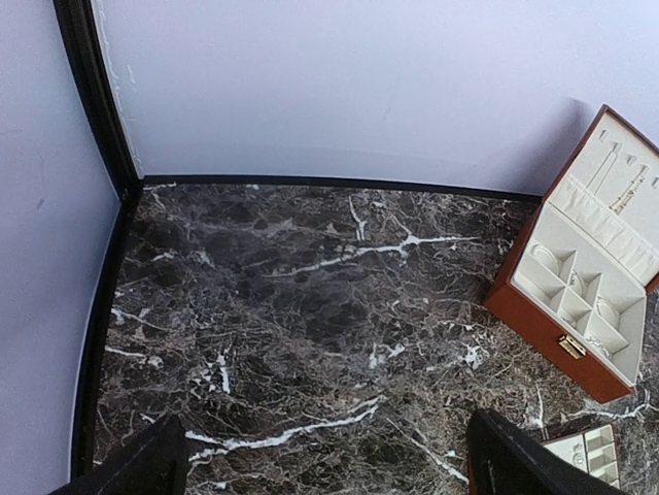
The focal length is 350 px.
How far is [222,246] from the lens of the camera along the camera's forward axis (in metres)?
0.398

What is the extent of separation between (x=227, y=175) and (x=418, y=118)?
0.272 meters

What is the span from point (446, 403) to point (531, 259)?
220 mm

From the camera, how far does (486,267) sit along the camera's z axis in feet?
1.408

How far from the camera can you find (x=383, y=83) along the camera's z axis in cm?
37.6

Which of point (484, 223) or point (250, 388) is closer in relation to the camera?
point (250, 388)

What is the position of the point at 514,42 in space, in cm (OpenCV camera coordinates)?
(22.7, -24.2, 32.4)

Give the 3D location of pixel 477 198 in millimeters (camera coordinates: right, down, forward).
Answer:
(239, -77, 502)

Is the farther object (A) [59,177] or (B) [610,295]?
(B) [610,295]

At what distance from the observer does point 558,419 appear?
320 mm

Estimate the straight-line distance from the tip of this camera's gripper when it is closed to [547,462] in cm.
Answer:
6.0

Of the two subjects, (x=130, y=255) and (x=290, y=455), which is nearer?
(x=290, y=455)

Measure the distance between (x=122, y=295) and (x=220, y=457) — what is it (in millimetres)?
201

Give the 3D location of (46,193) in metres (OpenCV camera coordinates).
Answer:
(-0.274, -0.056, 0.277)

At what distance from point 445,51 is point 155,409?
481 millimetres

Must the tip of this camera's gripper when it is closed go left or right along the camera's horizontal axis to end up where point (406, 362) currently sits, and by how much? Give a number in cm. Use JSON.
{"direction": "right", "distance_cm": 8.6}

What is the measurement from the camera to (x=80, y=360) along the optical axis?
33.1 centimetres

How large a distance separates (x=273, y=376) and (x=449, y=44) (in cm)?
39.9

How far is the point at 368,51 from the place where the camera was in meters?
0.343

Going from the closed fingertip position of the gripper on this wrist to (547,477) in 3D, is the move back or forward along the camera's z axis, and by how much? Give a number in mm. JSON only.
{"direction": "back", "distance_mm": 40}

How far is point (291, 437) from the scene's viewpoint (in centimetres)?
29.2

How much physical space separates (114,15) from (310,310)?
1.265ft

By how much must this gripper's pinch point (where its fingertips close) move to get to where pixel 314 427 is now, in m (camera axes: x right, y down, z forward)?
(-0.008, 0.111, 0.208)

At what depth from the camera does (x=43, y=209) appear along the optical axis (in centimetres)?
27.2

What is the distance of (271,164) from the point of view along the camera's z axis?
473 mm
